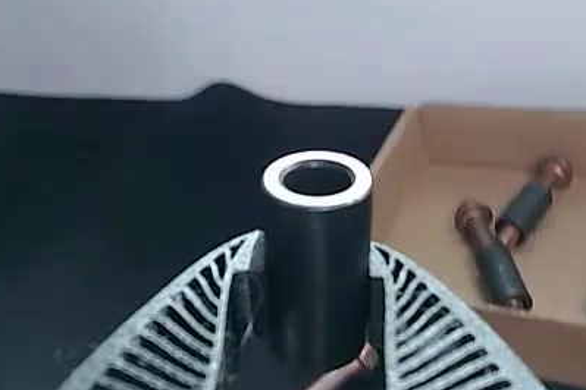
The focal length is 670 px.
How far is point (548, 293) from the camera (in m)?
0.31
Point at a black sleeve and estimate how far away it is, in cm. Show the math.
Pixel: (315, 283)
Opposite edges: (266, 263), (367, 267)
Span in the image = √((367 - 266)² + (267 - 263)²) = 101 px
Physical span ≈ 1.9 cm
Depth = focal length × physical span / span in the image = 670 × 1.9 / 101 = 12.6 cm
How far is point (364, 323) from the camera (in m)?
0.13
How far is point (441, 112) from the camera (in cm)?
40.3
